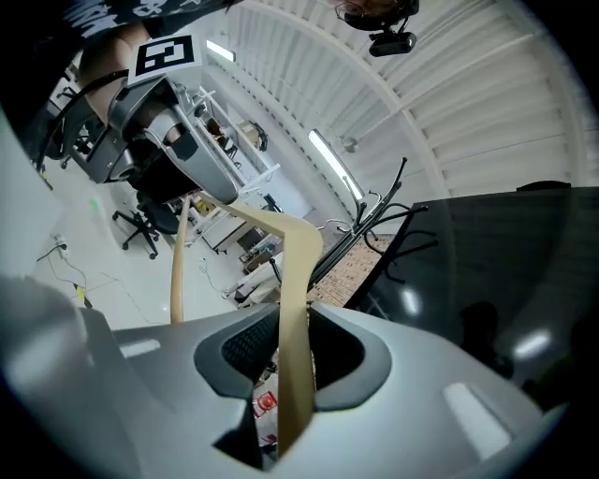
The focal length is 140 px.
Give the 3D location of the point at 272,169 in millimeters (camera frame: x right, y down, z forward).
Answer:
(-332, -895, 1762)

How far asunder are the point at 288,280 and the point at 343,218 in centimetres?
266.5

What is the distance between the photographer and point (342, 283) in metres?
1.537

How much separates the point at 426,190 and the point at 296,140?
6.919 feet

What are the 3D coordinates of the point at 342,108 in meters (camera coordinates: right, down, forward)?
(0.523, -1.514, 1.290)

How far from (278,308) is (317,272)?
349 millimetres

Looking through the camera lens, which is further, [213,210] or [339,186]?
[339,186]

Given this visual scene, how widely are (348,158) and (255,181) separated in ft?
4.306

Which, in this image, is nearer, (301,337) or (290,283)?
(301,337)

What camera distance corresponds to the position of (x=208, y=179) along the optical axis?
0.106m

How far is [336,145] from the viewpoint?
1.754 m

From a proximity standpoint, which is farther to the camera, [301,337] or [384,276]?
[384,276]

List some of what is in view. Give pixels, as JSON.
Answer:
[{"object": "hanger", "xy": [294, 355]}]

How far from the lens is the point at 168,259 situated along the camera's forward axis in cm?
126.0

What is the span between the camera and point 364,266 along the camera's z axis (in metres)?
1.524

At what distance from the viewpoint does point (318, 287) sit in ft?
5.691

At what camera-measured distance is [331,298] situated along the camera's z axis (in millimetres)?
1440

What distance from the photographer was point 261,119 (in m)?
2.014
